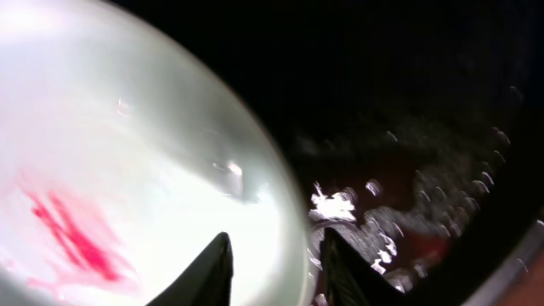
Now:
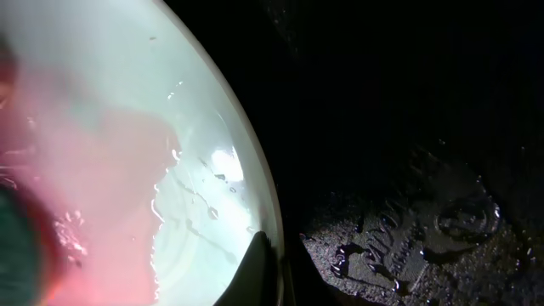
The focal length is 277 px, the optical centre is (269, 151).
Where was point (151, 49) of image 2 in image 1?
[69, 52]
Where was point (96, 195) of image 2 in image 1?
[74, 195]
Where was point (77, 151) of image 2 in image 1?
[45, 161]
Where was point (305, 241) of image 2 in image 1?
on the gripper
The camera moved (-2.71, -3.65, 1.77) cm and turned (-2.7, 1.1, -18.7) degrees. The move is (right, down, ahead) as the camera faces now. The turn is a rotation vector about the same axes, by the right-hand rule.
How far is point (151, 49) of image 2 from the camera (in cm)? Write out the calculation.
Match in image 1: (69, 52)
Lens distortion: small
Without the rotation = (69, 52) rotated by (2.7, -1.1, 18.7) degrees = (102, -27)
Shift in y = -27 − 49 = -76 px
Pixels from centre = -27 − 151 = -178 px
Depth = (focal length × move down − pixels from centre × move ahead) / shift = (277 × (-3.65) − (-178) × 1.77) / (-76) = (-1011.05 − (-315.06)) / (-76) = -695.99 / (-76) = 9.2 cm
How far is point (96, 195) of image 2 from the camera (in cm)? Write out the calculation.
Match in image 1: (74, 195)
Lens distortion: small
Without the rotation = (74, 195) rotated by (2.7, -1.1, 18.7) degrees = (64, 116)
Shift in y = 116 − 195 = -79 px
Pixels from centre = 116 − 151 = -35 px
Depth = (focal length × move down − pixels from centre × move ahead) / shift = (277 × (-3.65) − (-35) × 1.77) / (-79) = (-1011.05 − (-61.95)) / (-79) = -949.1 / (-79) = 12.0 cm
